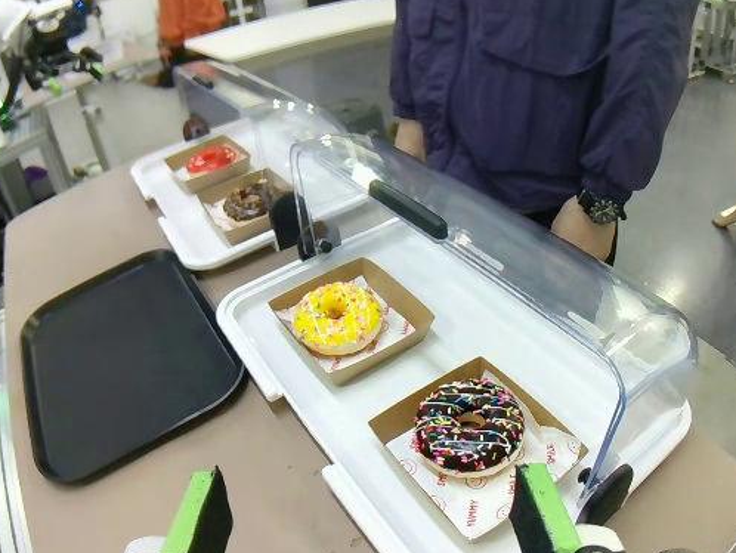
distance from camera to the yellow donut at (333, 318) in centimeters? Leave out the unit.
=> 56.2
Depth of the chocolate sprinkled donut at (466, 426) from the viewer in centimeters? Leave out the unit.
=> 41.8
If I'm looking through this camera, how far away is the spot at pixel (662, 283) in centimeters? Leave out the unit.
=> 178.4
Between the chocolate sprinkled donut at (466, 426) and the yellow donut at (333, 318), how far is it in centimeters? Leave out the unit.
=> 20.1
Give me the depth of the spot at pixel (615, 466). Give it in centimeters. Leave out the unit.
=> 35.2
Depth estimate for the spot at pixel (683, 521), please. Give it in centimeters. Leave out the unit.
=> 35.5
How far from the camera would you say the spot at pixel (373, 58) is in centimeters? Leave out the unit.
=> 178.1
depth from camera for the spot at pixel (509, 352)
Give it in centimeters. Leave out the unit.
=> 52.7
